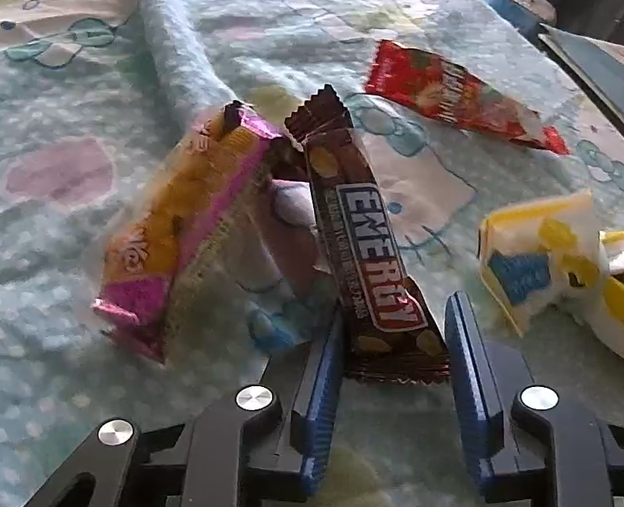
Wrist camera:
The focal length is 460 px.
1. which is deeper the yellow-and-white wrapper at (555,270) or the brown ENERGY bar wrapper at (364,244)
the yellow-and-white wrapper
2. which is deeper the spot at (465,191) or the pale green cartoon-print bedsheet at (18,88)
the spot at (465,191)
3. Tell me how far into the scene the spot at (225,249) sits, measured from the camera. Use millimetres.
about 126 mm
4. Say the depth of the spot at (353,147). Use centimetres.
about 11.0 cm
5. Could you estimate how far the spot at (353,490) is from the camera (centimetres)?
about 10.1 cm
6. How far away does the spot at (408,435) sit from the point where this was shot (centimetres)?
about 11.3 cm
